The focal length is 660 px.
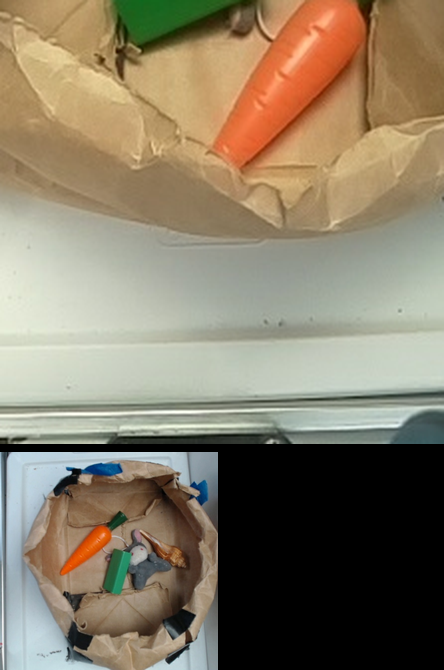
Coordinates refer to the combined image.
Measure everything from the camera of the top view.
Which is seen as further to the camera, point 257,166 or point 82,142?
point 257,166

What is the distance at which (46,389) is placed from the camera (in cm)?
27.2

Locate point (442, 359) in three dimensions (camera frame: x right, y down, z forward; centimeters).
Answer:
(9.4, 5.8, 29.2)

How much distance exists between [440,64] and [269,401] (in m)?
0.163

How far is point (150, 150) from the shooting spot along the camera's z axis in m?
0.158

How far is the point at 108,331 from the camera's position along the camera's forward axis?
27.7cm

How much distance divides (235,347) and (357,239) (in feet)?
0.228

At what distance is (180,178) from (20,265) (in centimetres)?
14.2

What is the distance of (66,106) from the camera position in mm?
160

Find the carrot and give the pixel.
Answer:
(297, 72)

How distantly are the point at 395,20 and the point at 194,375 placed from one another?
0.175 metres

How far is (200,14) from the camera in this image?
271mm

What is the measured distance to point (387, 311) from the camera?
0.292 meters

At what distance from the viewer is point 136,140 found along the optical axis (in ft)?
0.524

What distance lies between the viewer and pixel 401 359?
29.0 centimetres

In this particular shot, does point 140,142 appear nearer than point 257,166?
Yes

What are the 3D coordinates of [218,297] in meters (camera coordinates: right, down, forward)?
(-0.001, 0.032, 0.284)
